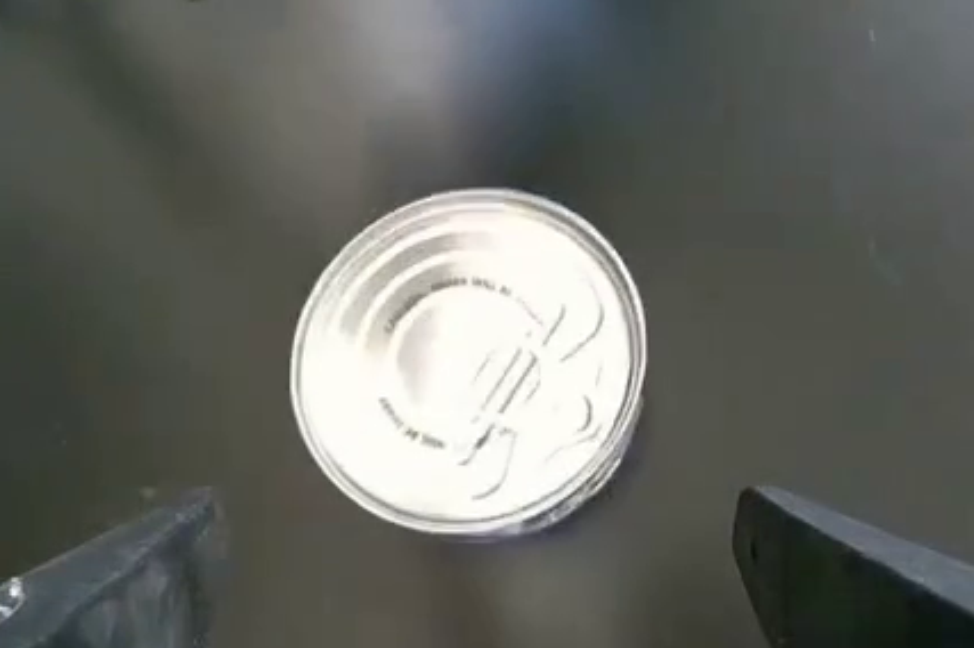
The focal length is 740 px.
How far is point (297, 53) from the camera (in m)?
0.266
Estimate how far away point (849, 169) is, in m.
0.199
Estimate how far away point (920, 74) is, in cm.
20.1
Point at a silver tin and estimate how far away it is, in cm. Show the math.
Location: (468, 338)
Endpoints: (468, 192), (468, 535)
Span in pixels = 535 − 192 = 343 px
Physical span ≈ 8.9 cm
Distance = focal length × physical span / span in pixels = 740 × 8.9 / 343 = 19.2 cm
